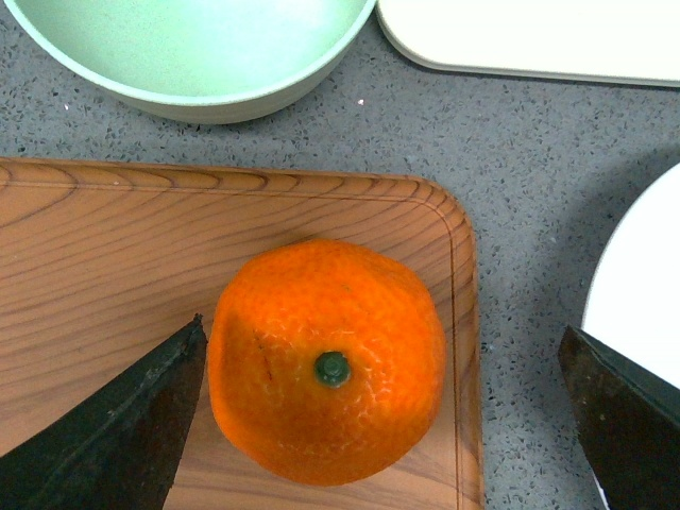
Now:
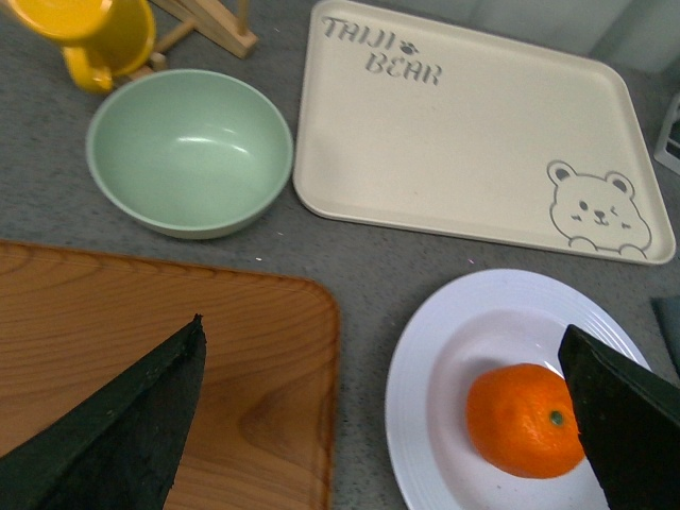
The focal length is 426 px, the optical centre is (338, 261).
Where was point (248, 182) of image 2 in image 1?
[299, 13]
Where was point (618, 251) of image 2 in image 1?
out of view
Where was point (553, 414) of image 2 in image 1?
out of view
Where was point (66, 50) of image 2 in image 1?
out of view
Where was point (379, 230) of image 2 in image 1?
[520, 84]
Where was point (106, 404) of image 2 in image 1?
on the gripper
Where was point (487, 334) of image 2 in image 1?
out of view
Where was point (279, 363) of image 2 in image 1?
hidden
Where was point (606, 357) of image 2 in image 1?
on the gripper
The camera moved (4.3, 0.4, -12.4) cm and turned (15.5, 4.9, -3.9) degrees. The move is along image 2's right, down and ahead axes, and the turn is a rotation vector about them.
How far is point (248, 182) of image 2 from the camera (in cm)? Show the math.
Match in image 1: (299, 13)
Lens distortion: small
Corrected for the turn = (299, 13) rotated by (-15.5, -4.9, 3.9) degrees = (280, 145)
Disparity in y = 145 - 182 = -37 px
Pixels from centre = 145 - 261 = -116 px
Depth = (focal length * move down - pixels from centre * move ahead) / disparity = (426 * 0.4 - (-116) * (-12.4)) / (-37) = (170.4 - 1438.4) / (-37) = -1268 / (-37) = 34.3 cm
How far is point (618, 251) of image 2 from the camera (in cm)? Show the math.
Match in image 1: out of view, so can't triangulate
Depth by eye ≈ 41.1 cm
